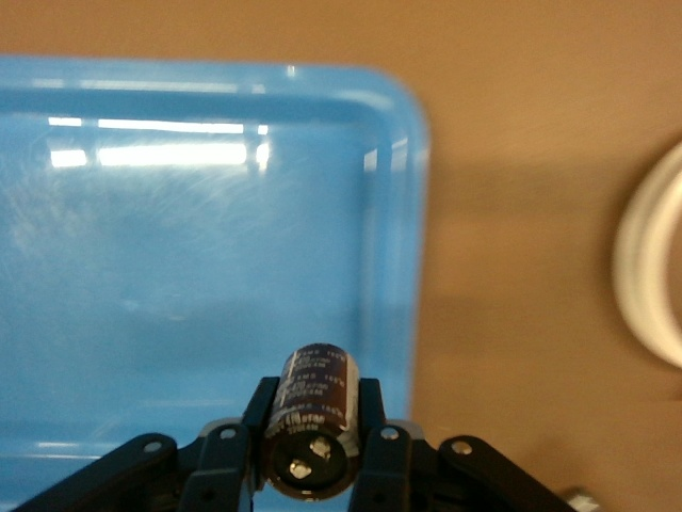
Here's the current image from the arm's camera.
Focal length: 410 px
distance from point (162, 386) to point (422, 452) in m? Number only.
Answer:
0.205
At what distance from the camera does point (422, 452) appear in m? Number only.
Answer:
0.116
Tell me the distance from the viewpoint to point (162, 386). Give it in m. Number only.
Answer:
0.264
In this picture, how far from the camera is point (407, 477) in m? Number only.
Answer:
0.093
